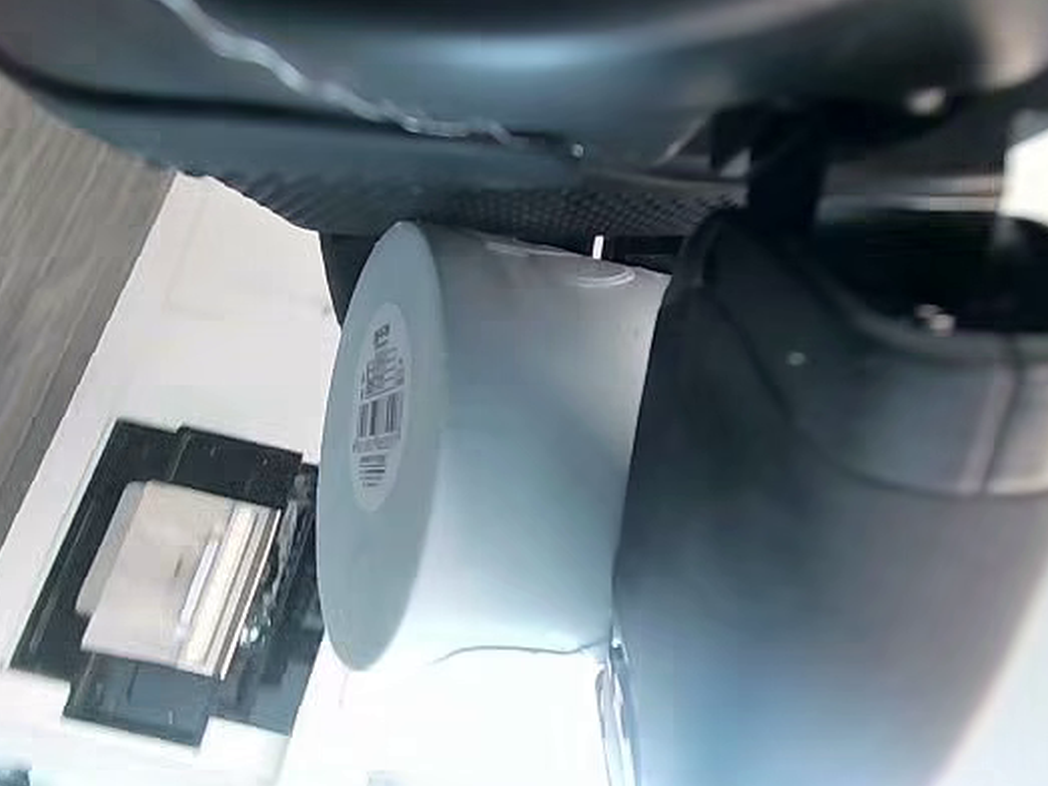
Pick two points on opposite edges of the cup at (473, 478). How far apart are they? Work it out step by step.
Actual span ≈ 5.7 cm
Endpoints: (443, 657), (513, 240)
Span in the image = √((513 − 443)² + (657 − 240)²) = 423 px
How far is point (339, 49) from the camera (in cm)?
4.2
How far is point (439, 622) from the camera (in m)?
0.071
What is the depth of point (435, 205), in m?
0.083
